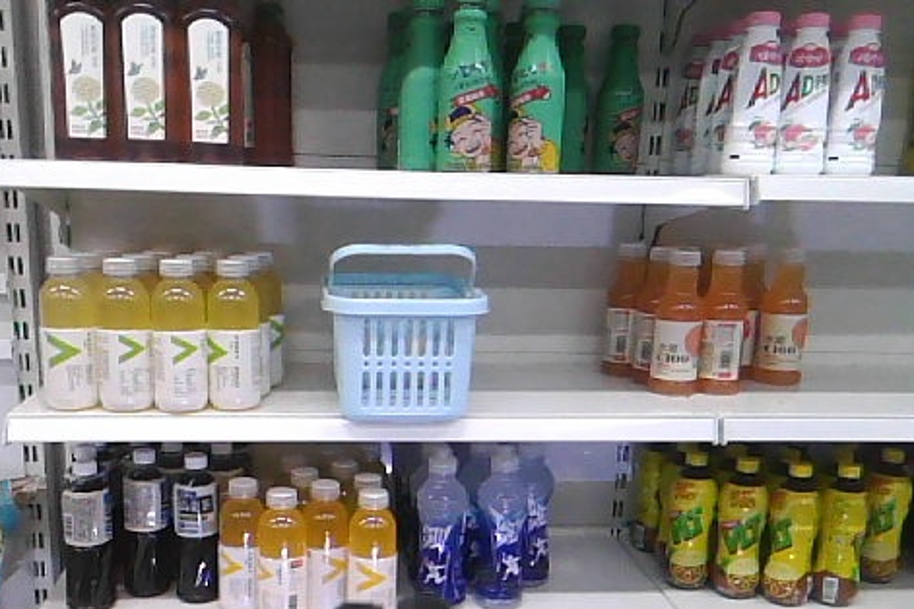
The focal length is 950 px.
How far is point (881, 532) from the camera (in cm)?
143.7
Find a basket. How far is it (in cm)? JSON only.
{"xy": [404, 350], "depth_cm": 96.8}
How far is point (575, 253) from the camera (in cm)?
151.7
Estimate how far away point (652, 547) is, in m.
1.52
